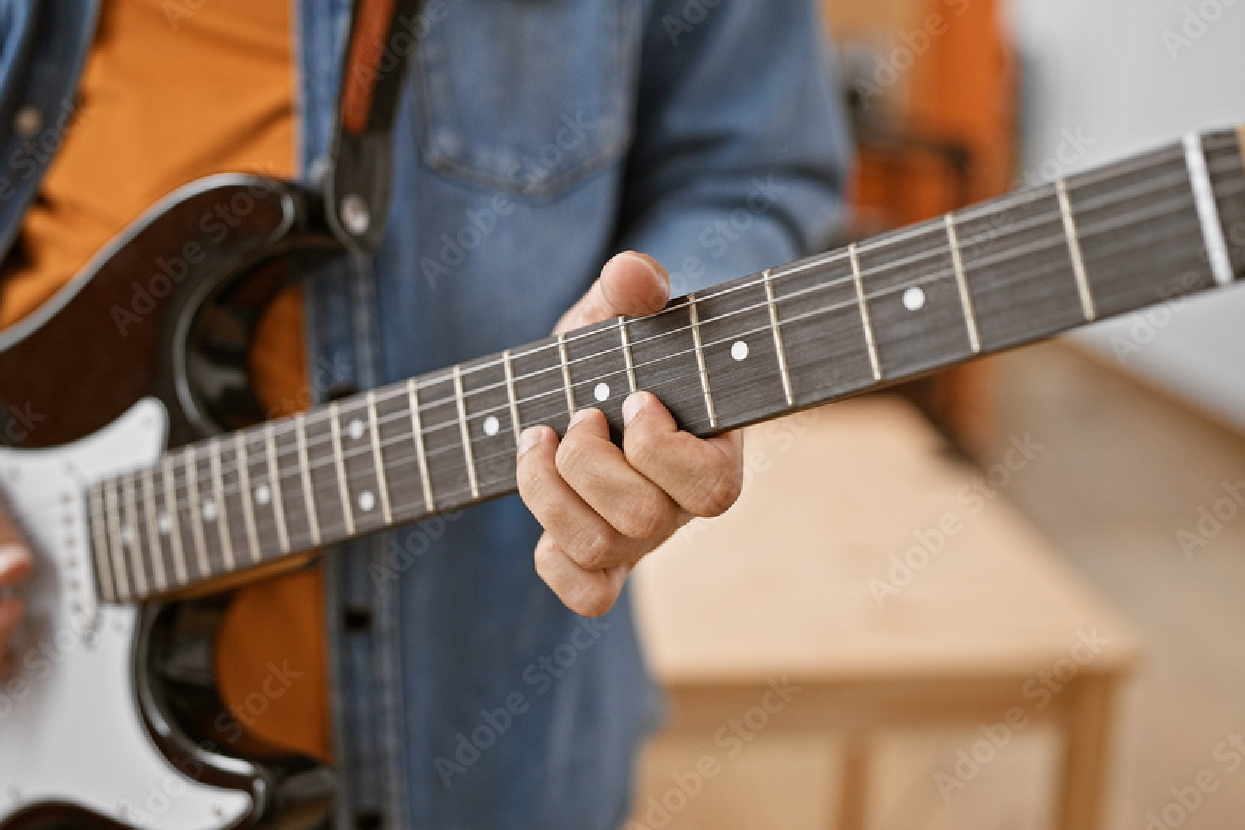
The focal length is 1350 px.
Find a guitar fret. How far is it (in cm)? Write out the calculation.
Position in the image: (1208, 211)
Endpoints: (1190, 133), (1224, 286)
Span in the image = √((1224 - 1190)² + (286 - 133)²) = 157 px
Physical span ≈ 4.4 cm
Depth = focal length · physical span / span in the image = 1350 · 4.4 / 157 = 37.8 cm
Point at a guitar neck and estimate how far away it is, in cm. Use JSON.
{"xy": [692, 367], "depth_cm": 45.0}
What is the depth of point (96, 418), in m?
0.617
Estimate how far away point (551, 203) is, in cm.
61.1
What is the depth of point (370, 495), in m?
0.519
